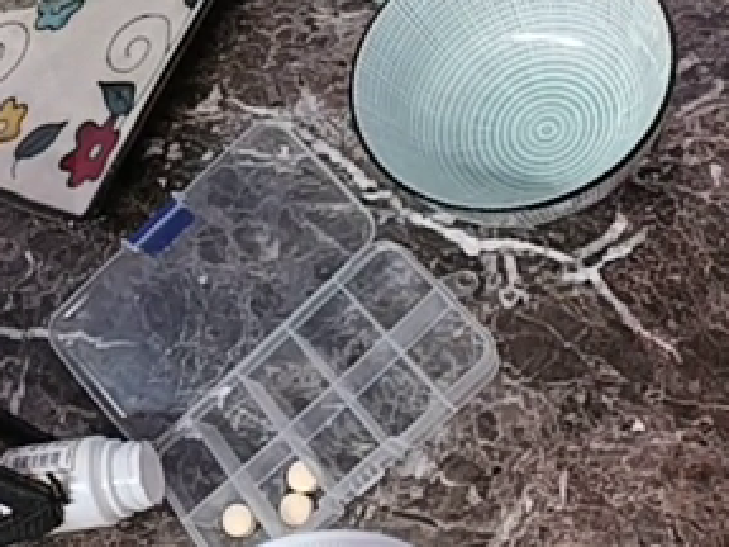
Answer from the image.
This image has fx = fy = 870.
From where this photo was taken, how far away is the point at (654, 487)? Give it in centimetres.
26.8
What depth would a depth sensor at the camera report for the point at (360, 239)? Give it in centimetres.
34.3
please estimate depth for the point at (636, 533)
Give it in centimetres.
26.5
farther from camera: the point at (484, 272) than the point at (198, 170)?
no
Work out how far the point at (654, 487) is from the point at (360, 239). Give it in centimetres.
14.8
